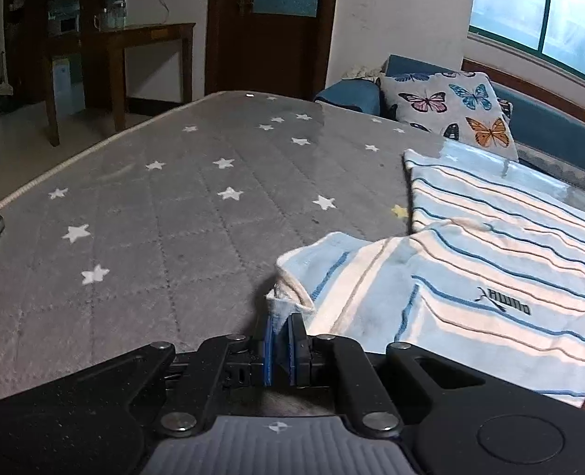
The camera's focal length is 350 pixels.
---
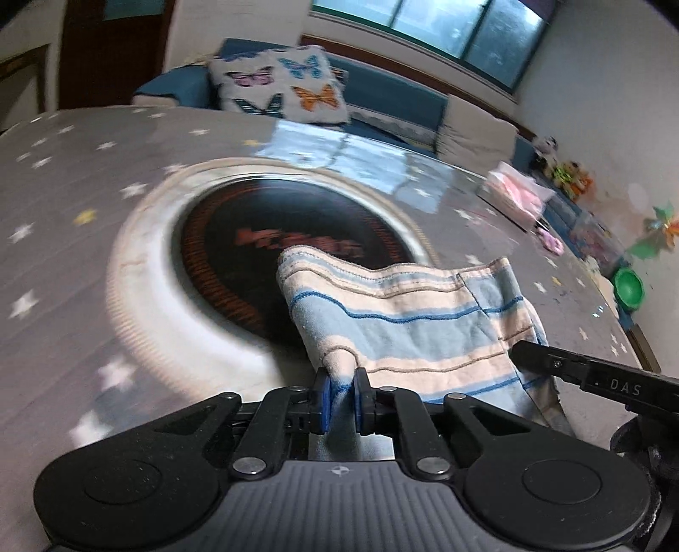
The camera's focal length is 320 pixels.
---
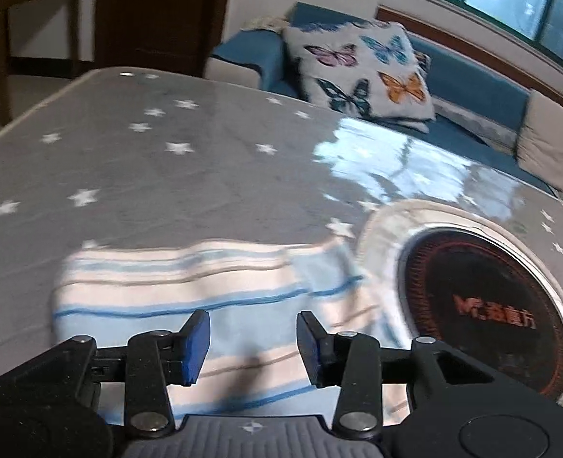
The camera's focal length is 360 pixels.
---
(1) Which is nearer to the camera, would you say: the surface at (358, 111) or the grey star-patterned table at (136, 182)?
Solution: grey star-patterned table at (136, 182)
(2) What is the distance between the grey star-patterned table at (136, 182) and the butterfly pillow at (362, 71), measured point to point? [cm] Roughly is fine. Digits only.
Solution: 126
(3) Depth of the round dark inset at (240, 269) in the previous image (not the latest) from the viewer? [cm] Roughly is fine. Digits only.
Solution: 23
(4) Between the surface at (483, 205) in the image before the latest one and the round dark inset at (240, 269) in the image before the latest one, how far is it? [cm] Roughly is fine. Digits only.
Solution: 44
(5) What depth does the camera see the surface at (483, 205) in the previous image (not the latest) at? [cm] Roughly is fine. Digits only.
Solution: 49
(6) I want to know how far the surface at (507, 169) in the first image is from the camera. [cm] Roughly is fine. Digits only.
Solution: 48
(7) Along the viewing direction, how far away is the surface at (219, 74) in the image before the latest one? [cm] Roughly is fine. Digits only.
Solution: 108
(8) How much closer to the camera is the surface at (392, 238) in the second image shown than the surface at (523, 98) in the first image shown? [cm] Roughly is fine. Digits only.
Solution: 111
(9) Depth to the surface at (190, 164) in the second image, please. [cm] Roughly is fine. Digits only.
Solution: 30
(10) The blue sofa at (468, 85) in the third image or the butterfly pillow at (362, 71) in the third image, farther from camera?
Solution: blue sofa
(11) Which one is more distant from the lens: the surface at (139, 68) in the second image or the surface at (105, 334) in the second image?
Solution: surface at (139, 68) in the second image
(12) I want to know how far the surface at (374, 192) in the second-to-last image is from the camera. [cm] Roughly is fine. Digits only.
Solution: 38
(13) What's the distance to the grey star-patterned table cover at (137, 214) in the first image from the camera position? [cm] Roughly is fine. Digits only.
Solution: 27
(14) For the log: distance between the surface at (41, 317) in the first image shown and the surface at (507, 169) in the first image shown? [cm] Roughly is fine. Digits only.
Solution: 62
